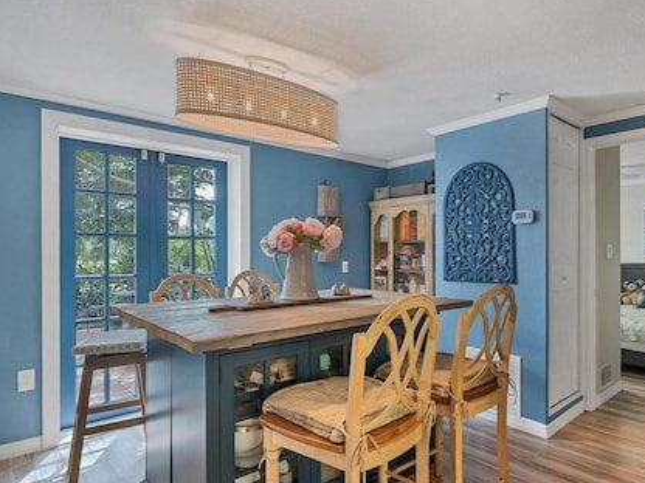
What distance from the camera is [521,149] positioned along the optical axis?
2940 mm

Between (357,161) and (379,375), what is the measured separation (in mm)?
3075

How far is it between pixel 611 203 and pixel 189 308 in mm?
3393

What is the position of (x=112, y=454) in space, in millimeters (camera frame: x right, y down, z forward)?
(-1236, 1279, 2724)

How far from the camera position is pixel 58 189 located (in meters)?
3.01

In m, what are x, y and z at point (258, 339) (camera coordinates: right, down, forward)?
(-0.21, 0.33, 1.49)

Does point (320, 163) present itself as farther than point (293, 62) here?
Yes

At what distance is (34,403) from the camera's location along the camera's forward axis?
9.45 feet

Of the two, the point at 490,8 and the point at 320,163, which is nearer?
the point at 490,8

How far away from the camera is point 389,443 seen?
1.43 metres

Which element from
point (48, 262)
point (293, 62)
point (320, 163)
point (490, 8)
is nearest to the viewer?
point (490, 8)

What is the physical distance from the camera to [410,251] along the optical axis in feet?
14.5

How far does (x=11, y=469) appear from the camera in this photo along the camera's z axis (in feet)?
8.54

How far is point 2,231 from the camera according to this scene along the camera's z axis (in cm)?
284

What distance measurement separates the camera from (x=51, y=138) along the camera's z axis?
9.90ft

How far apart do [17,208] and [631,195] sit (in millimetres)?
6533

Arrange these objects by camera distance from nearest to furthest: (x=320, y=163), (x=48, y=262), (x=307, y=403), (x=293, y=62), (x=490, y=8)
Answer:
(x=307, y=403) → (x=490, y=8) → (x=293, y=62) → (x=48, y=262) → (x=320, y=163)

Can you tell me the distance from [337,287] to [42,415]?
200cm

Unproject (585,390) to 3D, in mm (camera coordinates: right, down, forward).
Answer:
(2003, 1138, 3109)

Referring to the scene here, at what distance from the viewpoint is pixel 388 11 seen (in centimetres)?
190

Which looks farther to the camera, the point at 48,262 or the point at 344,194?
the point at 344,194

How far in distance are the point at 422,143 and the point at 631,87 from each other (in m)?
1.75

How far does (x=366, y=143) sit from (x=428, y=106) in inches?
43.5
